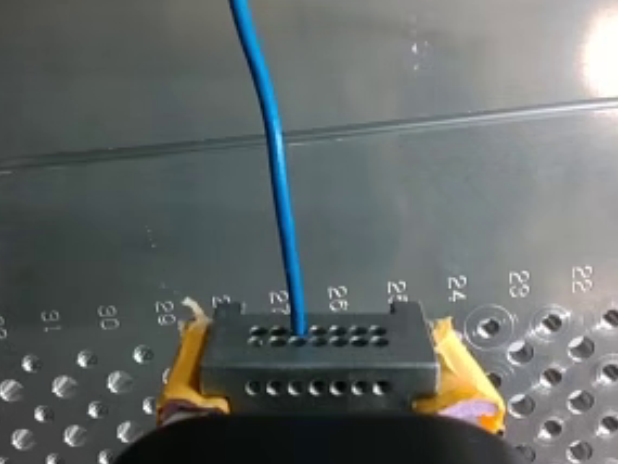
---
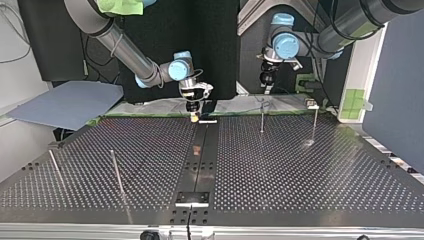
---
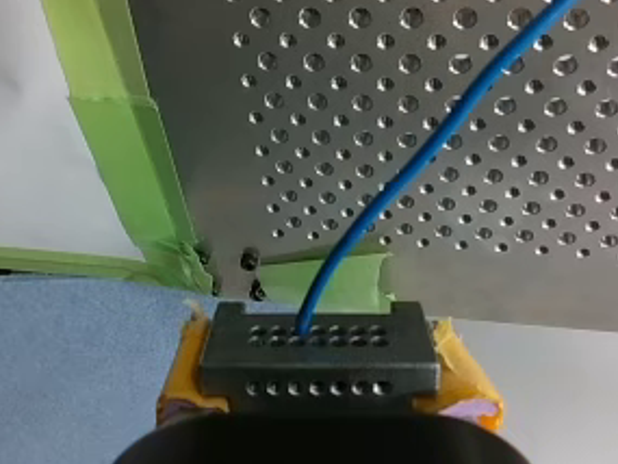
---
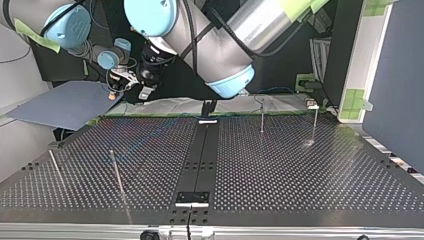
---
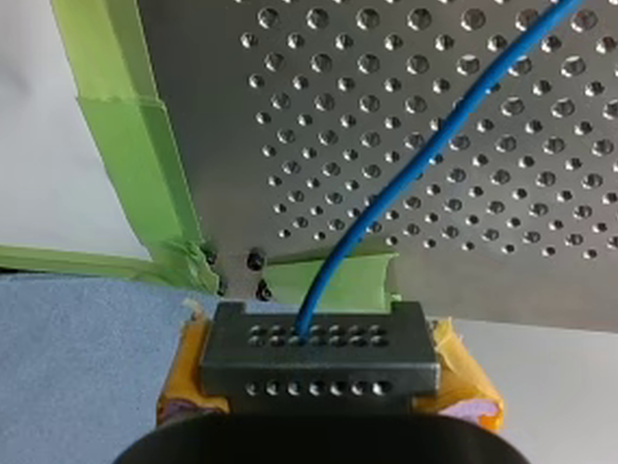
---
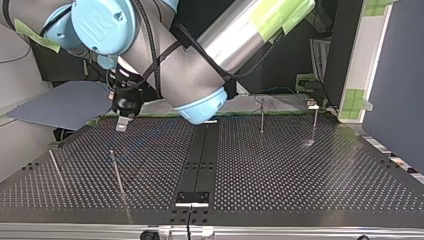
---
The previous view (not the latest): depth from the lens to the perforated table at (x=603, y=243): 0.341 meters.
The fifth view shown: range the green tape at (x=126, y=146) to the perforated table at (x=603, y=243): 0.255 meters.
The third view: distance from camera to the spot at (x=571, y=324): 0.397 meters.
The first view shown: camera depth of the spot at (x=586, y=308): 0.219 meters.
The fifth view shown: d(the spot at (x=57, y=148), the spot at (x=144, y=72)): 0.083 meters.
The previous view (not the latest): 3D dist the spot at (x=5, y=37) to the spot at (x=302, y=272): 0.199 meters.
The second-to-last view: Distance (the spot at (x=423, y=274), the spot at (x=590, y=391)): 0.170 meters.
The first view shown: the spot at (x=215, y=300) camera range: 0.224 meters.
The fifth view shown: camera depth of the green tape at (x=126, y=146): 0.349 meters.
